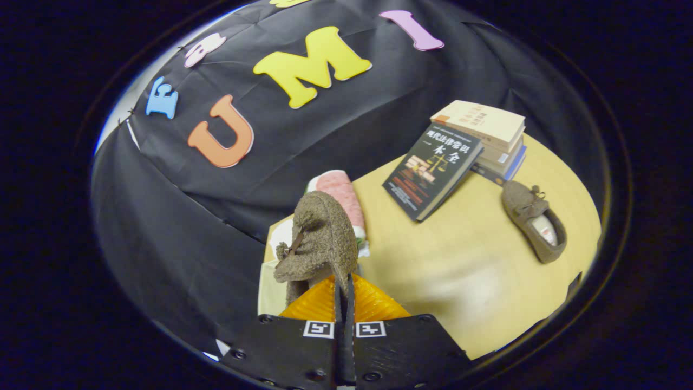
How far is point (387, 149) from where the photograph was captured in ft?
2.302

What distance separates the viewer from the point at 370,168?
75.6cm

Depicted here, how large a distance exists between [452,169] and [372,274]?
35.2cm

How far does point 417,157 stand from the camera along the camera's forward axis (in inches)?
17.58

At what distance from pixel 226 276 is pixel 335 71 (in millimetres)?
1186

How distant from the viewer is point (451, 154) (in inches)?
14.39

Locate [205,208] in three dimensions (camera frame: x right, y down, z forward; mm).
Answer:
(-794, 67, 693)

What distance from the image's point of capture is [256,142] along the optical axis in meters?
0.596

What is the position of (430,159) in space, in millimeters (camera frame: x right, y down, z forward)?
(205, -113, 411)

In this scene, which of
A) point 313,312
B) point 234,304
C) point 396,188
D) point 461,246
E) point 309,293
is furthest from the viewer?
point 234,304

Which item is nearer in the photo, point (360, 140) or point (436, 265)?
point (436, 265)

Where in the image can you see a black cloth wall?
[178,239]

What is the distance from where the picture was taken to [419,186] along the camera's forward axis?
0.413 metres

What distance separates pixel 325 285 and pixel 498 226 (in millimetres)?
390

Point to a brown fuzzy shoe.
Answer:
(533,220)

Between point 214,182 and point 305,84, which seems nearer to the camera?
point 305,84

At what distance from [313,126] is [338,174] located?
249 mm

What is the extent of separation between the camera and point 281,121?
1.845 feet

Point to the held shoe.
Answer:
[319,241]

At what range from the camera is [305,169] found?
71.2 centimetres

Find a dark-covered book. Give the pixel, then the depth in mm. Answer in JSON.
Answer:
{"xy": [430, 171], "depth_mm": 402}
